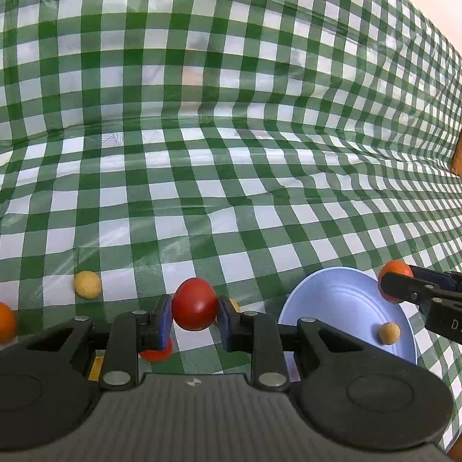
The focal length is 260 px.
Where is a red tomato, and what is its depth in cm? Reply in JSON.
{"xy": [195, 304], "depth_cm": 13.6}
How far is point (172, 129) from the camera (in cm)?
38.8
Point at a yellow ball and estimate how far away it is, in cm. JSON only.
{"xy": [87, 284], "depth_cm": 21.7}
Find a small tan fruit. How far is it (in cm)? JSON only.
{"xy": [388, 333], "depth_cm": 22.7}
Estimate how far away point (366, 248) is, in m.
0.319
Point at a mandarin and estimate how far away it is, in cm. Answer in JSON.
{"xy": [395, 269], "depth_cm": 17.1}
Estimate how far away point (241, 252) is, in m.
0.284
